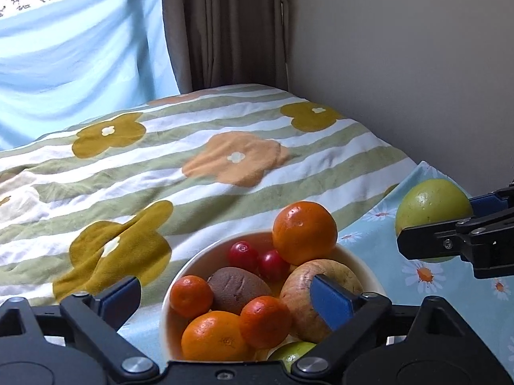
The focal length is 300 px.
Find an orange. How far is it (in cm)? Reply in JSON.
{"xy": [303, 230], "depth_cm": 25.0}
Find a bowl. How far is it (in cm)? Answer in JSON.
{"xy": [213, 256], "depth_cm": 28.7}
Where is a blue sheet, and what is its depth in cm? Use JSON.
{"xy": [82, 56], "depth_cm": 112.7}
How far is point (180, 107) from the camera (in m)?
1.05
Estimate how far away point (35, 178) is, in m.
0.78
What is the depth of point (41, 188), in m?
0.74
